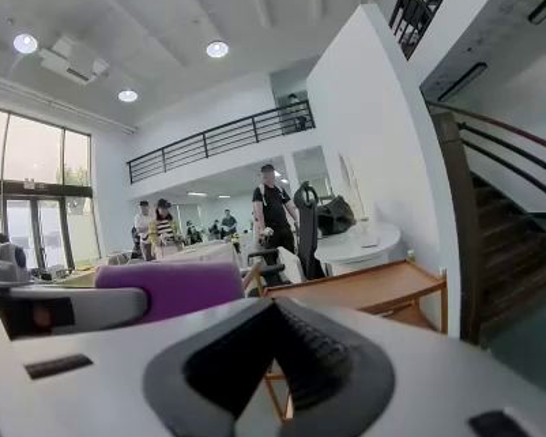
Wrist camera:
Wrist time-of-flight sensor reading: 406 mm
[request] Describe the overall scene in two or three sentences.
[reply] This is a bright, high-ceilinged indoor space with white walls, tall windows on the left and a railed balcony above. Several people are standing in the background, and a dark staircase rises on the right. A dark gripper is in the foreground over a white surface, with a purple object and a brown wooden table or rack beyond it.
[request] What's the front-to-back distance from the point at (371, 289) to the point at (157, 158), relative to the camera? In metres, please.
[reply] 4.52 m
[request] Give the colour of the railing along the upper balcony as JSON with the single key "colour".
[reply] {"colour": "black"}
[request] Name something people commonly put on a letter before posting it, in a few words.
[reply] A postage stamp
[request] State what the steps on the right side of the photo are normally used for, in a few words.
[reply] Walking between floors
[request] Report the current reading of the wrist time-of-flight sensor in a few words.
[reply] 406 mm
